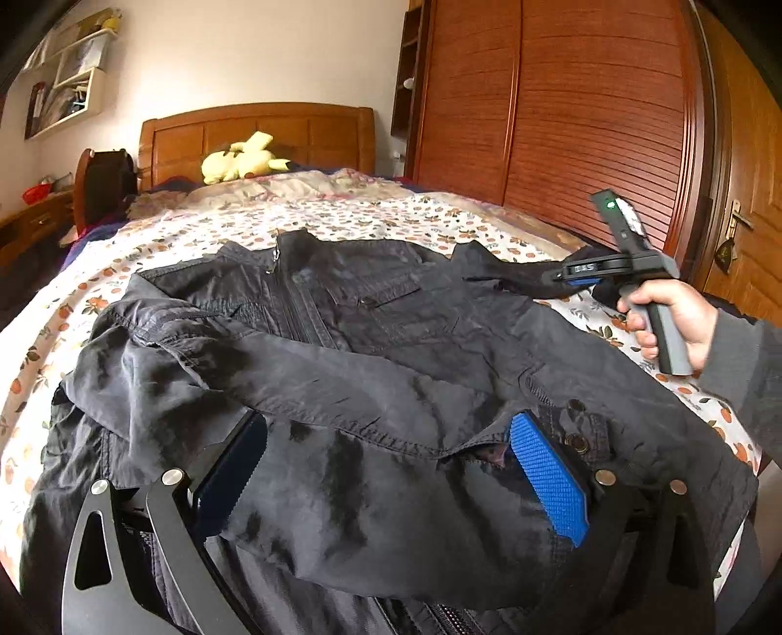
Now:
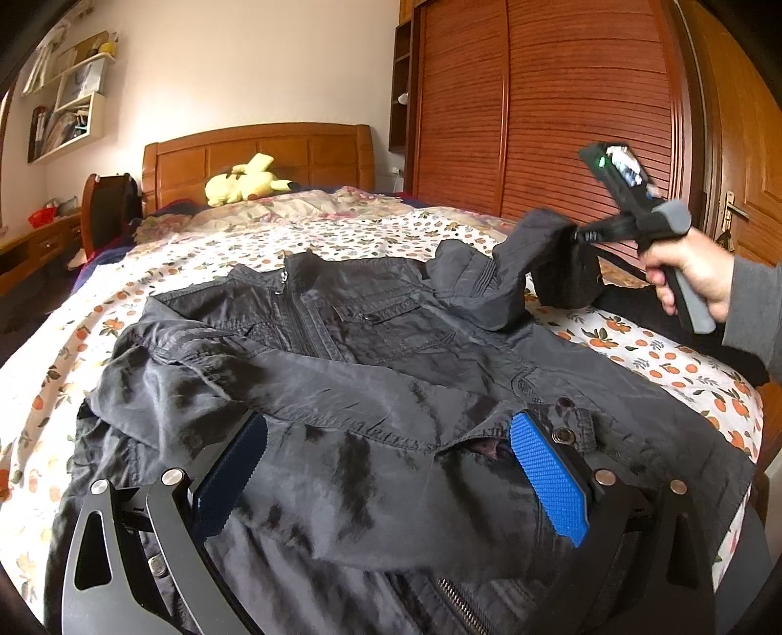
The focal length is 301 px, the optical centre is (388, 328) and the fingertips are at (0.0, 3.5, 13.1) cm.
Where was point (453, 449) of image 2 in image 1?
[457, 455]
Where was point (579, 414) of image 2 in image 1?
[593, 420]
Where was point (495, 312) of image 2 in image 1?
[501, 301]
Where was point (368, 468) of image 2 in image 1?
[361, 474]
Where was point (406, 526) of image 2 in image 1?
[403, 545]
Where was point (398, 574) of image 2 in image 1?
[394, 599]
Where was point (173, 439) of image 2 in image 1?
[143, 433]
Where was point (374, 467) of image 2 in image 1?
[368, 474]
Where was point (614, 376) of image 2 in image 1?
[624, 377]
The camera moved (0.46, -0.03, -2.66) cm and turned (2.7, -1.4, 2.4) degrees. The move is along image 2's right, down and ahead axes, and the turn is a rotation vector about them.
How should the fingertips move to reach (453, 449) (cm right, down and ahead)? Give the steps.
Match in image 1: (457, 455)
Lens distortion: small
Without the rotation = (457, 455) rotated by (-2.7, 1.4, -2.4) degrees = (472, 470)
Disparity in y = 470 - 449 = 21 px
Pixels from centre = 470 - 328 = 142 px
Depth = (focal length × move down - pixels from centre × move ahead) / disparity = (301 × (-0.03) - 142 × (-2.66)) / 21 = (-9.03 - (-377.72)) / 21 = 368.69 / 21 = 17.6 cm
Right of the camera ≈ 4.1 cm
Down from the camera ≈ 7.6 cm
From the fingertips = (right, down, depth) - fingertips = (4.1, 7.6, 17.6) - (0.0, 3.5, 13.1) = (4.1, 4.1, 4.5) cm
If I closed now, would that point be between the fingertips? no
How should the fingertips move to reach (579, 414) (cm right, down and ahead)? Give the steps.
Match in image 1: (593, 420)
Lens distortion: too large to triangulate
Estimated depth ≈ 18.1 cm
Right of the camera ≈ 13.9 cm
Down from the camera ≈ 6.3 cm
From the fingertips = (right, down, depth) - fingertips = (13.9, 6.3, 18.1) - (0.0, 3.5, 13.1) = (13.9, 2.8, 5.0) cm
If I closed now, would that point be between the fingertips? no
